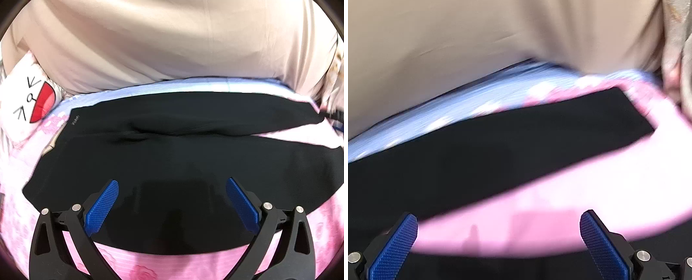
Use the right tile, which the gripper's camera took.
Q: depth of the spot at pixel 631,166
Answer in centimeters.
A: 21.2cm.
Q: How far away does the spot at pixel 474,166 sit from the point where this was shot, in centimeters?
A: Roughly 23.6cm from the viewpoint.
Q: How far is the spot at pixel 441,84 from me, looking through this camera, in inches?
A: I'd estimate 12.8in.
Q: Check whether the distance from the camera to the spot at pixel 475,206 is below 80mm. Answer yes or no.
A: no
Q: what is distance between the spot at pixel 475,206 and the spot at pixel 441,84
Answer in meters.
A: Straight line: 0.223m.
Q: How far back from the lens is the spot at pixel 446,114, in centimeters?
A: 33.9cm, roughly.
